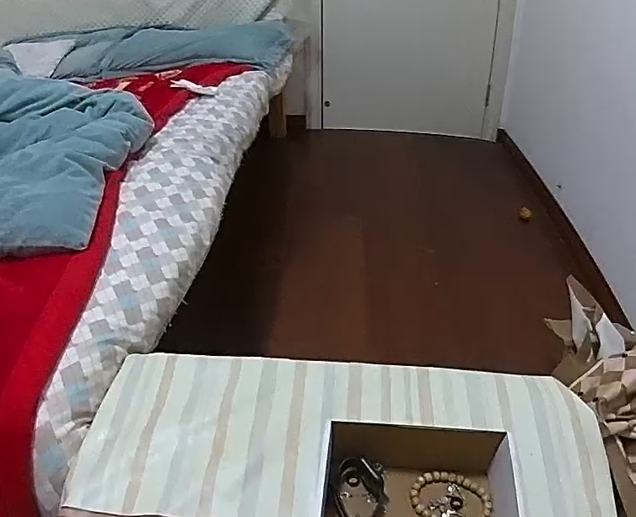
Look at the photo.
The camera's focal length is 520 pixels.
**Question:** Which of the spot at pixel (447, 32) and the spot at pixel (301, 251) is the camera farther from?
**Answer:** spot at pixel (447, 32)

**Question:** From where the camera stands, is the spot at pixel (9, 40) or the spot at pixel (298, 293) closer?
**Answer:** spot at pixel (298, 293)

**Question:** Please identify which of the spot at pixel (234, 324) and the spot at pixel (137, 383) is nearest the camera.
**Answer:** spot at pixel (137, 383)

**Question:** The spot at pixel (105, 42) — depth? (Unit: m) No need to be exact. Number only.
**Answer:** 2.0

